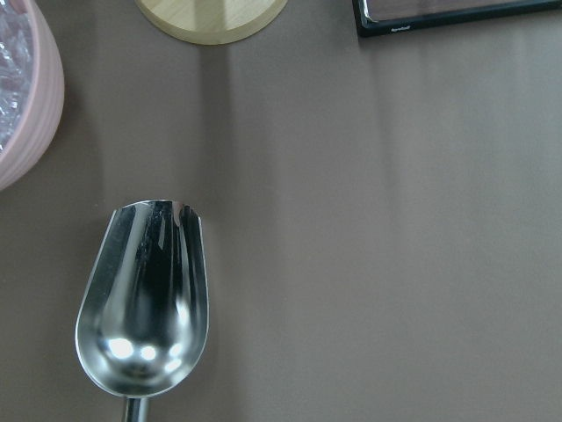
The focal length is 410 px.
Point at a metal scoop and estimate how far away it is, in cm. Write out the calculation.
Location: (143, 316)
Opposite edges: (79, 311), (207, 311)
Apparent span = 207 - 79 = 128 px
True span ≈ 9.3 cm
Distance = focal length * true span / apparent span = 410 * 9.3 / 128 = 29.8 cm
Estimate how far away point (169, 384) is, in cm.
29.1
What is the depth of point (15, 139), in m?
0.25
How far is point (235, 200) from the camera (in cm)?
33.8
